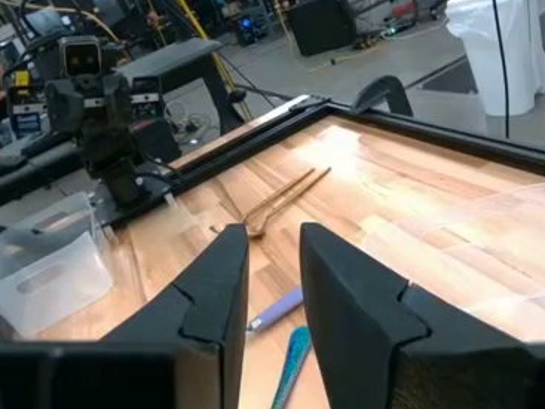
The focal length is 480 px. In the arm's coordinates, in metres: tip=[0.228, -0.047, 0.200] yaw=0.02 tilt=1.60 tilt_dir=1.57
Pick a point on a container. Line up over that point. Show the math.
Container: at (526, 256)
Going straight down, the gripper lands: below the image
Error right in the image ≈ 0.146 m
Error up in the image ≈ 0.226 m
Image right, in the arm's axes = (cos(yaw), sin(yaw)) = (cos(0.02), sin(0.02)) = (1.000, 0.020)
Image up, in the arm's axes = (-sin(yaw), cos(yaw)) = (-0.020, 1.000)
Move = error right × image right + error up × image up = 0.146 × (1.000, 0.020) + 0.226 × (-0.020, 1.000) = (0.141, 0.229) m
New position = tip + move = (0.228, -0.047) + (0.141, 0.229) = (0.369, 0.182) m
Length of the move = √(0.141² + 0.229²) = 0.269 m
Lined up before moving (within 0.02 m)? 0.269 ≥ 0.02, so no
